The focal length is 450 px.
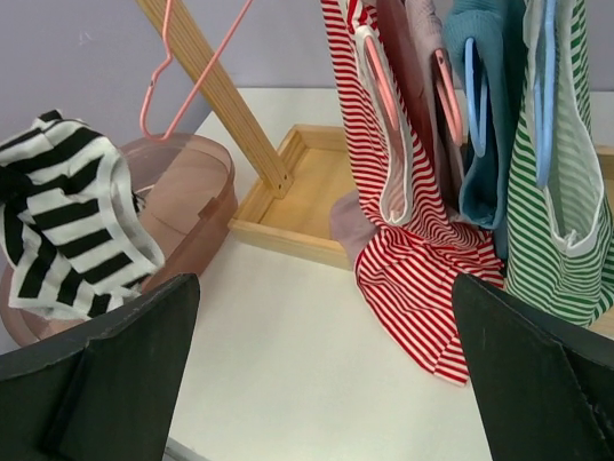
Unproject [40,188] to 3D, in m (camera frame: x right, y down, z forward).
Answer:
(-0.277, -0.044, 0.476)

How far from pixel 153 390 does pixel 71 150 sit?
43.9 cm

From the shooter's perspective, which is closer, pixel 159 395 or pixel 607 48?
pixel 159 395

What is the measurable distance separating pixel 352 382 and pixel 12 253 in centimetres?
41.1

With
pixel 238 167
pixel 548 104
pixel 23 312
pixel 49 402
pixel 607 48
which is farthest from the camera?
pixel 238 167

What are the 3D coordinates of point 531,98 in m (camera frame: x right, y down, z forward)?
(0.127, -0.075, 0.246)

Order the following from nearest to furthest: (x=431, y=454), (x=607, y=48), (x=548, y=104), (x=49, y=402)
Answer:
(x=49, y=402) < (x=548, y=104) < (x=431, y=454) < (x=607, y=48)

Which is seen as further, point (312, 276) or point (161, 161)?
point (161, 161)

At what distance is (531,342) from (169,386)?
9.5 cm

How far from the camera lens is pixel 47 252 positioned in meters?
0.50

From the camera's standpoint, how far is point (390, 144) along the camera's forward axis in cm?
36.3

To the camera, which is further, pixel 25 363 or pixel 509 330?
pixel 509 330

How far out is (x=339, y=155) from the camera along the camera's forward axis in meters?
0.80

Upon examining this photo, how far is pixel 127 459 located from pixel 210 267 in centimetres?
66.9

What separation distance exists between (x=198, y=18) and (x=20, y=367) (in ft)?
3.31

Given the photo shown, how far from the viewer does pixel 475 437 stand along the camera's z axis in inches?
18.35

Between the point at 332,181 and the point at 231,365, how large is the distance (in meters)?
0.34

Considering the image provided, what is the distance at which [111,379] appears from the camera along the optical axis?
94mm

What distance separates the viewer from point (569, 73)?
228 millimetres

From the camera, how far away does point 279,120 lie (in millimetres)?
937

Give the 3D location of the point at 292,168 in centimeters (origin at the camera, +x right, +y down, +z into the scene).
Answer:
(-2.6, -11.2, 81.3)

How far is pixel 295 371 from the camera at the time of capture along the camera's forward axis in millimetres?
590

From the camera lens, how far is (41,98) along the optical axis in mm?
795
